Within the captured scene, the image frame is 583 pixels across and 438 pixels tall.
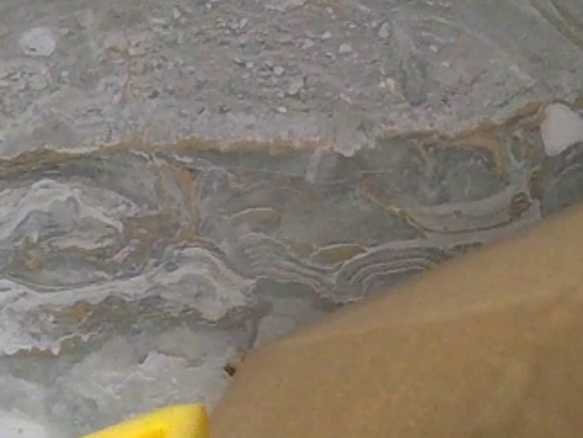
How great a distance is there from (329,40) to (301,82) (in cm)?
1.9

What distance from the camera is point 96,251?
0.674 ft

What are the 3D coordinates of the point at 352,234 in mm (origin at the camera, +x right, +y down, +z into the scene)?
(19, 5, 223)

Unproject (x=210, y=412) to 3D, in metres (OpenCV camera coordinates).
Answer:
(-0.024, 0.056, 0.206)

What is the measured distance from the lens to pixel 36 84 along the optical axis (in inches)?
8.23

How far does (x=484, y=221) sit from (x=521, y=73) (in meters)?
0.056

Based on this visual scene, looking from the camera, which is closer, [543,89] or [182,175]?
[182,175]

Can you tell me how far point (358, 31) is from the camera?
0.235 m

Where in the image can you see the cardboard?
(560, 374)

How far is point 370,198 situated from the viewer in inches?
8.93

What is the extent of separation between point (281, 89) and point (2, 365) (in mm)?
119

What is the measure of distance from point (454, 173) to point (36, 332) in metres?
0.140

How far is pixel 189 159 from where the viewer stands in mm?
216

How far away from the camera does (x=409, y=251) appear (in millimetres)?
227

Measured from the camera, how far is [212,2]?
8.88 inches

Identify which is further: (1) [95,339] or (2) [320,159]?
(2) [320,159]

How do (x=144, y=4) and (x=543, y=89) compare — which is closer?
(x=144, y=4)

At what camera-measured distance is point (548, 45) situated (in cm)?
25.0
